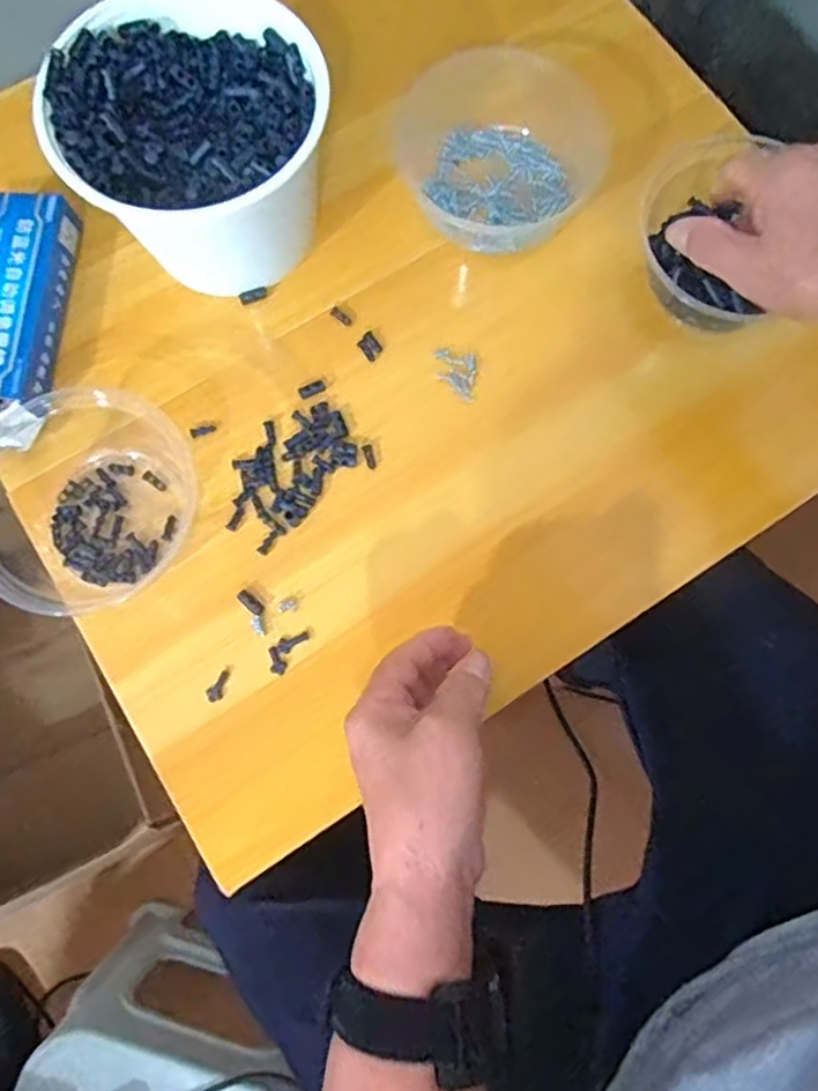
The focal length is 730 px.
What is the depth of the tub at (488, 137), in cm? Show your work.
Opposite edges: (392, 150), (611, 150)
Actual span ≈ 15.2 cm
Span in pixels = 611 − 392 = 219 px
Depth = focal length × actual span / span in pixels = 730 × 15.2 / 219 = 50.7 cm
